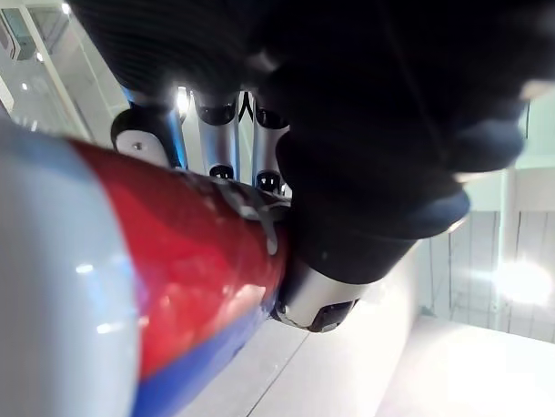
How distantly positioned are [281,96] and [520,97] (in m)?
0.047

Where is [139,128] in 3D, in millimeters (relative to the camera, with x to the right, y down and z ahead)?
(-45, -26, 92)

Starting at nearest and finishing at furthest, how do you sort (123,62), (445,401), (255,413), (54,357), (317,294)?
(54,357)
(123,62)
(317,294)
(255,413)
(445,401)

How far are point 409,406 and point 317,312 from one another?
1379 mm

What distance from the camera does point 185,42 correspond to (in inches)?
2.34

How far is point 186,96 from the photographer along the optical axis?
86 mm

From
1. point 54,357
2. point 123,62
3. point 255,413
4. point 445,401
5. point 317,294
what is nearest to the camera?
point 54,357

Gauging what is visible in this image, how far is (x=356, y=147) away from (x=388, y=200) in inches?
0.64

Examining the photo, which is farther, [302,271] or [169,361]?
[302,271]

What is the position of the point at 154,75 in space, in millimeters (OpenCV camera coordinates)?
(-30, -33, 69)

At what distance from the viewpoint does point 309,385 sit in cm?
82.7

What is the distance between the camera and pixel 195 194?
0.223 feet

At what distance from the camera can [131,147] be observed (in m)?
0.095

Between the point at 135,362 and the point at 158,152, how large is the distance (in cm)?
7.0

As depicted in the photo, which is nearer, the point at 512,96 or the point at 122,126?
the point at 512,96

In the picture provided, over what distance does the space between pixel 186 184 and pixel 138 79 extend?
30 millimetres

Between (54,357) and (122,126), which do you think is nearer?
(54,357)

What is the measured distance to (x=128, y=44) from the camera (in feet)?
0.204

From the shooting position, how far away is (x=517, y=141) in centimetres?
6.1

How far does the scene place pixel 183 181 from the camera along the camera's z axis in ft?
0.223

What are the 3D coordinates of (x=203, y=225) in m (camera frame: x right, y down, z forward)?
(-0.018, 0.004, 0.065)

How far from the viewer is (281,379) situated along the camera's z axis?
755 mm
